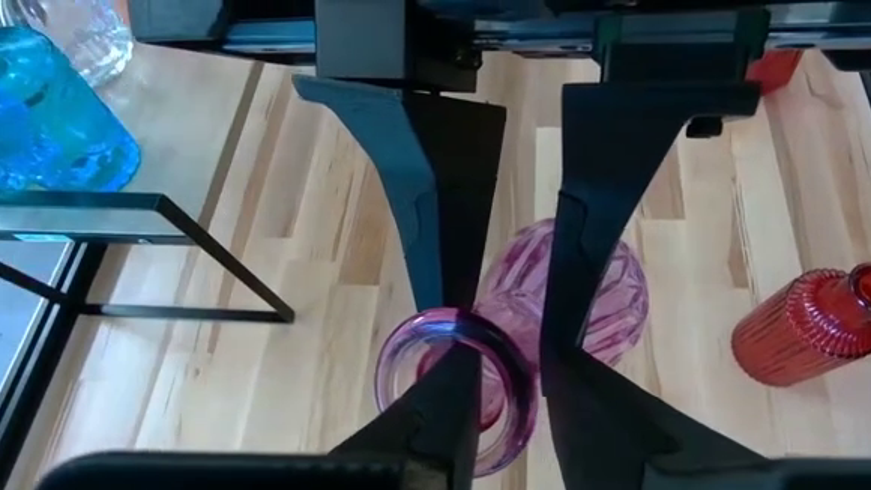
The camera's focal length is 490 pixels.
Prompt: What's the remaining forward stroke to the blue vase at 62,143?
(A) 9.1 centimetres
(B) 17.7 centimetres
Response: B

Prompt: What's the remaining forward stroke to the red vase at 817,328?
(A) 5.5 centimetres
(B) 9.3 centimetres
(C) 16.0 centimetres
(D) 3.2 centimetres
Response: C

Prompt: Compute the lateral displacement of the blue vase at 62,143 from the center of the fingertips.
(A) left by 23.9 centimetres
(B) right by 23.9 centimetres
Response: A

Prompt: From the jaws, how far left or right is the red vase at 817,328?
(A) left by 19.1 centimetres
(B) right by 19.1 centimetres
Response: B

Prompt: How much up or down, in gripper terms, separates the jaws' aim from the blue vase at 62,143?
(A) down by 3.3 centimetres
(B) up by 3.3 centimetres
Response: B

